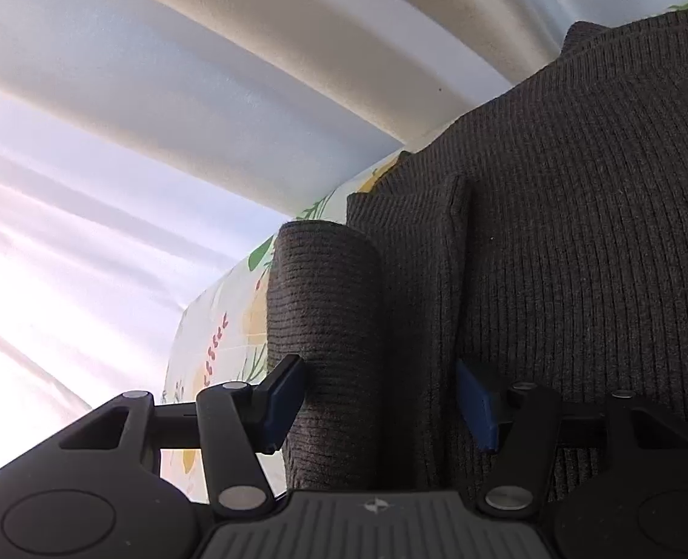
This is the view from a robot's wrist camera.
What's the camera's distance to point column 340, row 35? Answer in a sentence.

In camera coordinates, point column 340, row 35 has a depth of 23.6 centimetres.

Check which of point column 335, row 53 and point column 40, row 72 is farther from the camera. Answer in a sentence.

Between point column 335, row 53 and point column 40, row 72, the object deeper in the scene is point column 40, row 72.

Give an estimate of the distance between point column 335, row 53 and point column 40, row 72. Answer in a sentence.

Between point column 335, row 53 and point column 40, row 72, the distance is 26.4 centimetres.

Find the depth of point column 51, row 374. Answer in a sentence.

The image puts point column 51, row 374 at a depth of 64.8 centimetres.

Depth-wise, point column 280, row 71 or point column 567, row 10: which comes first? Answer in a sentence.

Out of point column 280, row 71 and point column 567, row 10, closest to the camera is point column 567, row 10.

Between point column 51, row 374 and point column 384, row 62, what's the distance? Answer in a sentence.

The direct distance between point column 51, row 374 and point column 384, row 62 works out to 72.3 centimetres.

